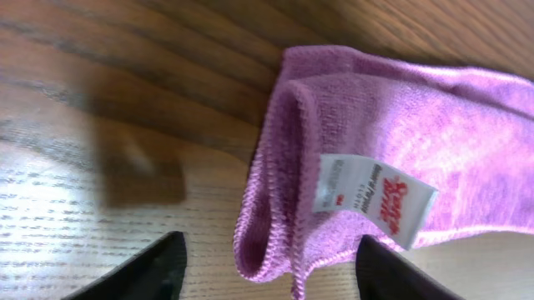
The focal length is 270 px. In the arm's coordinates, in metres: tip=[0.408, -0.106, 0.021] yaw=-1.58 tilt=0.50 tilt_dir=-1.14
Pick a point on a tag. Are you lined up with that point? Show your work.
Tag: pixel (397, 208)
Where the gripper would land: (251, 227)
Offset right in the image ~ 0.036 m
Offset up in the image ~ 0.017 m
Image right, in the arm's axes = (cos(yaw), sin(yaw)) = (cos(-1.58), sin(-1.58)) = (-0.009, -1.000)
Image up, in the arm's axes = (-sin(yaw), cos(yaw)) = (1.000, -0.009)
Move = offset right * image right + offset up * image up = 0.036 * (-0.009, -1.000) + 0.017 * (1.000, -0.009) = (0.017, -0.036) m
New position = tip + move = (0.408, -0.106) + (0.017, -0.036) = (0.425, -0.142) m
Length of the move = sqrt(0.017**2 + (-0.036)**2) = 0.040 m
Lined up (within 0.02 m)? 0.040 >= 0.02, so no
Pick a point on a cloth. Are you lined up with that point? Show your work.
Cloth: pixel (438, 121)
Where the gripper would land: (251, 227)
Offset right in the image ~ 0.098 m
Offset up in the image ~ 0.039 m
Image right, in the arm's axes = (cos(yaw), sin(yaw)) = (cos(-1.58), sin(-1.58)) = (-0.009, -1.000)
Image up, in the arm's axes = (-sin(yaw), cos(yaw)) = (1.000, -0.009)
Move = offset right * image right + offset up * image up = 0.098 * (-0.009, -1.000) + 0.039 * (1.000, -0.009) = (0.038, -0.098) m
New position = tip + move = (0.408, -0.106) + (0.038, -0.098) = (0.446, -0.204) m
Length of the move = sqrt(0.038**2 + (-0.098)**2) = 0.105 m
Lined up (within 0.02 m)? 0.105 >= 0.02, so no
